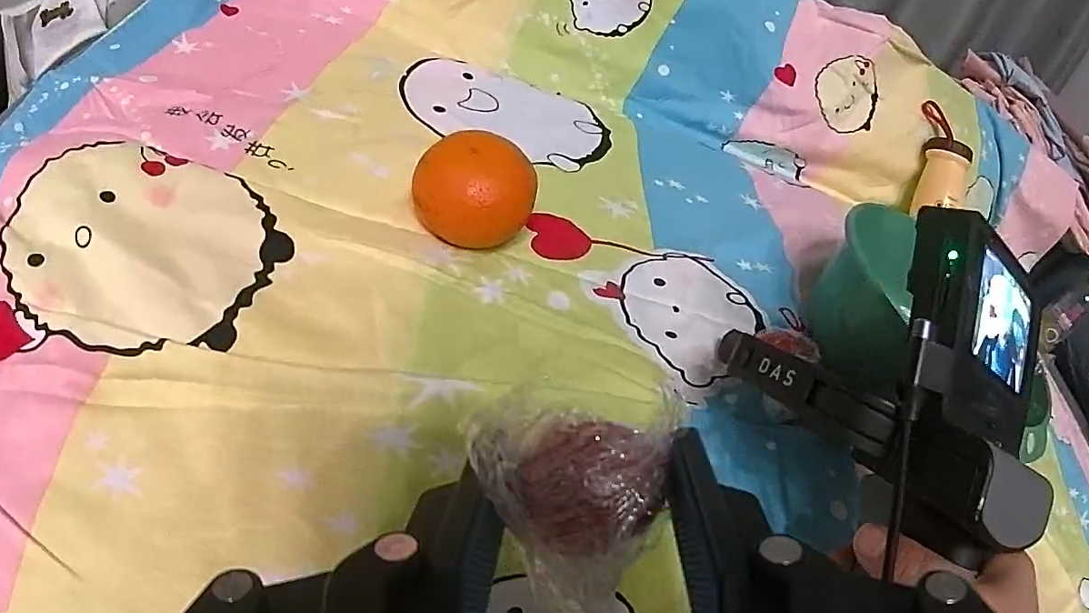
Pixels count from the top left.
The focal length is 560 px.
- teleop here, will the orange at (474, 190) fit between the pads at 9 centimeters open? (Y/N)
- Y
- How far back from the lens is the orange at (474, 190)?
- 26.2 centimeters
